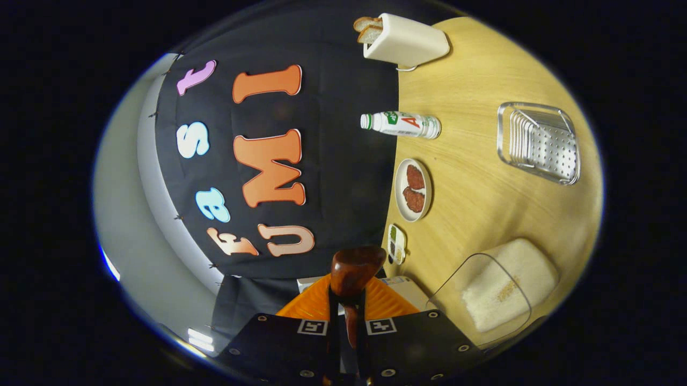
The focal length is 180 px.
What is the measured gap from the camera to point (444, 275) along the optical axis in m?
0.355

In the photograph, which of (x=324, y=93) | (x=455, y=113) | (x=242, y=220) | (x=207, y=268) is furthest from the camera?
(x=207, y=268)

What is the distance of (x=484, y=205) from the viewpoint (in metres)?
0.236

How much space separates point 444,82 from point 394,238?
69.9 cm

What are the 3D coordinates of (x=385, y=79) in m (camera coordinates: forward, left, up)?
(0.514, -0.161, 0.523)

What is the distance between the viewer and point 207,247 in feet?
2.925

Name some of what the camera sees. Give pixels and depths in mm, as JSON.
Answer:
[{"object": "green cap", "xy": [367, 121], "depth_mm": 337}]

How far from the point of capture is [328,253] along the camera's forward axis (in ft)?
3.596

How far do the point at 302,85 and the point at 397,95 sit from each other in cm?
37.6

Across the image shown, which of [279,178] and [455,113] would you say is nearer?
[455,113]

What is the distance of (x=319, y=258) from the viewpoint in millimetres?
1102

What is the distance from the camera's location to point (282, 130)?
60.7 centimetres

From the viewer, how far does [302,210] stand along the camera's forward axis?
84.6 cm

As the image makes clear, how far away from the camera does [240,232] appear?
861 mm

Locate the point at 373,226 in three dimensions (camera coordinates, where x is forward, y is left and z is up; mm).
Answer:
(981, -170, -198)

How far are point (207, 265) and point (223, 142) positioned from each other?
3.720ft

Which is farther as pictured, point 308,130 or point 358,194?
point 358,194

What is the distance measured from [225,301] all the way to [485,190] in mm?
1648
